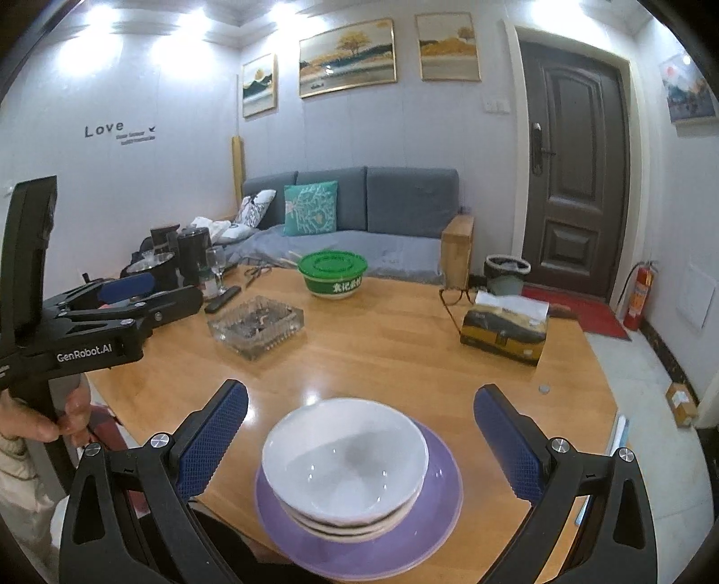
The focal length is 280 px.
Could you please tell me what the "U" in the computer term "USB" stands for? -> Universal
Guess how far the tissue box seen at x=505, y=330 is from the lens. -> Depth: 41.3 cm.
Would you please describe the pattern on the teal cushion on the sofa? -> It has a pale, decorative floral-like design on a teal background.
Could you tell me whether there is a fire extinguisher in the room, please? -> Yes, there is.
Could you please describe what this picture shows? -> A living room with a wooden table holding stacked white bowls on a purple plate and other items, with a grey sofa and a dark door behind it and black gripper parts in the foreground.
